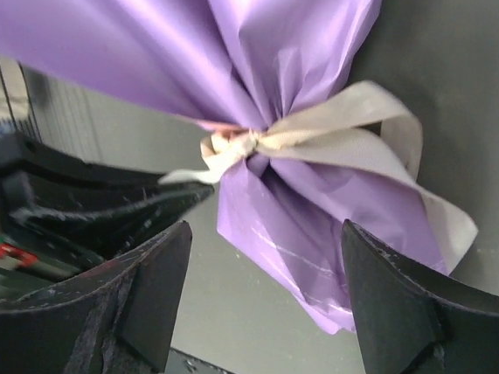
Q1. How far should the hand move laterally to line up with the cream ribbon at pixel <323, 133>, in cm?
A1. I'd say 2.8 centimeters to the right.

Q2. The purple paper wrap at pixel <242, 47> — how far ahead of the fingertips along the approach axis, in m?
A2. Approximately 0.058 meters.

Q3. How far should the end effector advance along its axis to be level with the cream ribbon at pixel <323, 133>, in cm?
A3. 4.5 centimeters along the approach axis.

